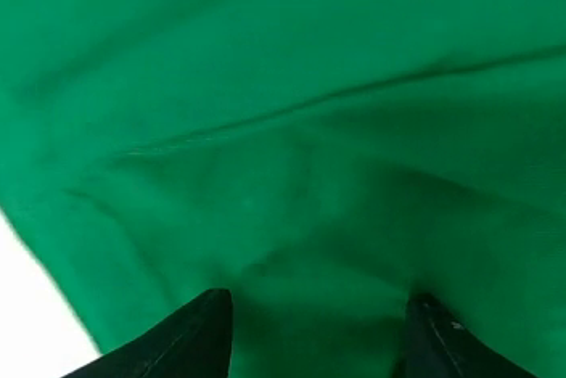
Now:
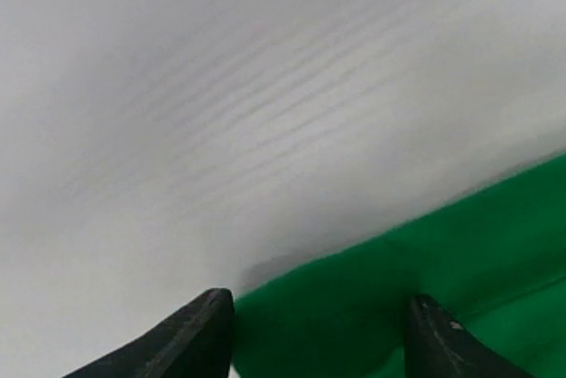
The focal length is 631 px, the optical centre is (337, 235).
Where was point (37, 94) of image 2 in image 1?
out of view
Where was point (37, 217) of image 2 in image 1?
out of view
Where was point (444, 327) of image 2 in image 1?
on the gripper
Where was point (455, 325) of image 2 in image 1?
on the gripper
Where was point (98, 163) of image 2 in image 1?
out of view
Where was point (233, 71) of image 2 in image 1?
out of view
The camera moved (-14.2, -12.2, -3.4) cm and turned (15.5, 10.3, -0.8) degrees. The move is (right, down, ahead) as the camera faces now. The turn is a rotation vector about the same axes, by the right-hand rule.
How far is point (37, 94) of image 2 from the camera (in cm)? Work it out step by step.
Same point in image 1: out of view, so can't triangulate
Depth by eye: about 15.7 cm
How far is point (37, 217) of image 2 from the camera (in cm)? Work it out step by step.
Same point in image 1: out of view, so can't triangulate
Depth by eye: about 16.5 cm
